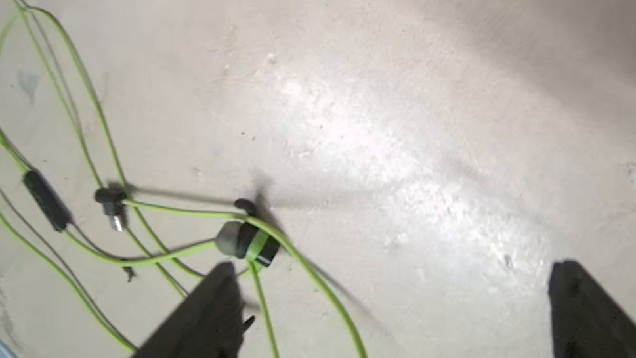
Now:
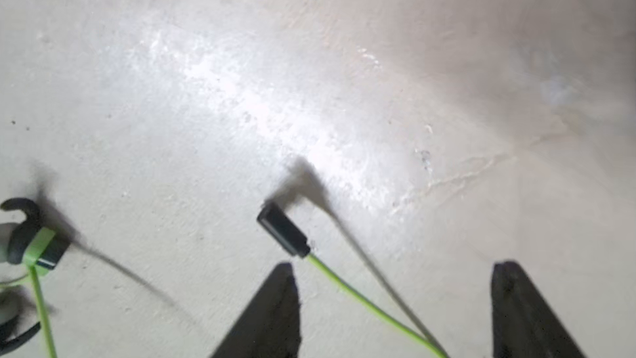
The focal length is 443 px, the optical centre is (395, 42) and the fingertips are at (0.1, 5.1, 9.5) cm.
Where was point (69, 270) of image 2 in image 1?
[277, 270]
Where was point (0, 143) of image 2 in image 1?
[231, 151]
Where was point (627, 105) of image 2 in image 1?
out of view
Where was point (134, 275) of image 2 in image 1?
[332, 280]
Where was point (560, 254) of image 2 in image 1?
out of view
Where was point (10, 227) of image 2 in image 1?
[237, 225]
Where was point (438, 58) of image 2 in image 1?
out of view
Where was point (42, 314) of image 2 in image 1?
[262, 308]
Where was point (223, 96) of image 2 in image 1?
[423, 107]
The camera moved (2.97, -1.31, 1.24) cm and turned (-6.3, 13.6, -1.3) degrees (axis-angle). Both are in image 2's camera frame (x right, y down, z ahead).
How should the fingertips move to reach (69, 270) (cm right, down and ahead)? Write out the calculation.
Match in image 1: (277, 270)
Lens distortion: small
Without the rotation = (277, 270) rotated by (6.3, -13.6, 1.3) degrees = (159, 226)
Disparity in x = 159 - 69 = 90 px
Pixels from centre = 159 - 395 = -236 px
Depth = (focal length × move right - pixels from centre × move ahead) / disparity = (443 × 2.97 - (-236) × 1.24) / 90 = (1315.71 - (-292.64)) / 90 = 1608.35 / 90 = 17.9 cm
Right of the camera ≈ -13.2 cm
Down from the camera ≈ 8.6 cm
Offset = (right, down, depth) - fingertips = (-13.2, 8.6, 17.9) - (0.1, 5.1, 9.5) = (-13.3, 3.5, 8.4) cm
Between the fingers? no
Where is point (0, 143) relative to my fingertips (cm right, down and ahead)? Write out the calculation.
Match in image 1: (231, 151)
Lens distortion: small
Without the rotation = (231, 151) rotated by (6.3, -13.6, 1.3) degrees = (100, 105)
Disparity in x = 100 - 0 = 100 px
Pixels from centre = 100 - 395 = -295 px
Depth = (focal length × move right - pixels from centre × move ahead) / disparity = (443 × 2.97 - (-295) × 1.24) / 100 = (1315.71 - (-365.8)) / 100 = 1681.51 / 100 = 16.8 cm
Right of the camera ≈ -15.0 cm
Down from the camera ≈ 3.6 cm
Offset = (right, down, depth) - fingertips = (-15.0, 3.6, 16.8) - (0.1, 5.1, 9.5) = (-15.1, -1.5, 7.3) cm
Between the fingers? no
